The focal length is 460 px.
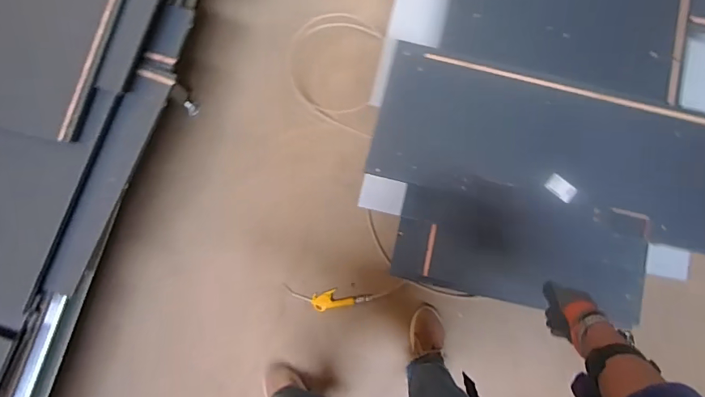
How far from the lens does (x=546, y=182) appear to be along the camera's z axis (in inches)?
39.81

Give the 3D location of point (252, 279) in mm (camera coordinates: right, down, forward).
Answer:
(-316, 260, 1502)

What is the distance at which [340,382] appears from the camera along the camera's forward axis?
4.621ft

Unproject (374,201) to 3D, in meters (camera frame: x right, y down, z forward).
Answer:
(0.061, 0.009, 1.204)

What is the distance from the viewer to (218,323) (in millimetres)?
1499

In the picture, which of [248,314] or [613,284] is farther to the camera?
[248,314]

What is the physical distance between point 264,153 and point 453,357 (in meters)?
0.90

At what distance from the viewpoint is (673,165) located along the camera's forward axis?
1.03m

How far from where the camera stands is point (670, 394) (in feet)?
1.27

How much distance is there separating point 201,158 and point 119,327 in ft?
1.92

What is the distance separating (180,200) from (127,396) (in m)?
0.62

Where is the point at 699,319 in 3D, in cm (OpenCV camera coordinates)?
(121.0, 42.4, 148.1)

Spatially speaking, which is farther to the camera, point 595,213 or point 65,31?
point 65,31

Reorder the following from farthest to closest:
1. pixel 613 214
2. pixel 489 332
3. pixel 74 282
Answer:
pixel 489 332, pixel 74 282, pixel 613 214

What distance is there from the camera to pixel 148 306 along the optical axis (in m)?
1.50

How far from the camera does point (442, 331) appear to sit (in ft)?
4.33

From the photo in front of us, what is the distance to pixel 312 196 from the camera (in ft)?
4.97

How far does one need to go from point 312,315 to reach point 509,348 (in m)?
0.60

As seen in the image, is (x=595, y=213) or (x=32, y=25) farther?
(x=32, y=25)

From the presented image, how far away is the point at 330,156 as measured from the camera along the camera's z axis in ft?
5.00

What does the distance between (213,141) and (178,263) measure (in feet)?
1.36

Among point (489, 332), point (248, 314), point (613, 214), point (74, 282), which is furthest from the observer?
point (248, 314)

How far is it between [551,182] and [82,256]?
3.708 ft
